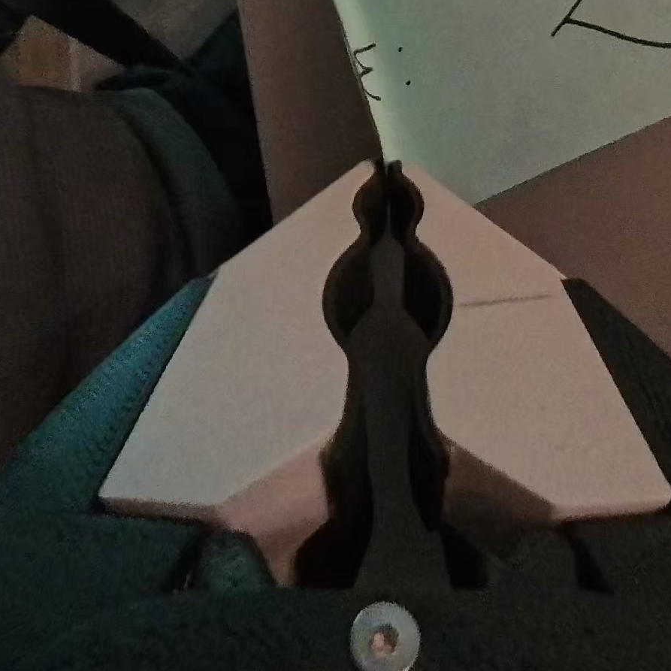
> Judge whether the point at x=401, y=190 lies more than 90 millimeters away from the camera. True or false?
true
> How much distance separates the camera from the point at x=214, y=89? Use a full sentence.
The estimated depth of the point at x=214, y=89 from the camera is 424 millimeters.
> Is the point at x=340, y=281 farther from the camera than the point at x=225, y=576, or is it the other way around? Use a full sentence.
Seen from the camera, of the point at x=340, y=281 and the point at x=225, y=576 the further one is the point at x=340, y=281.
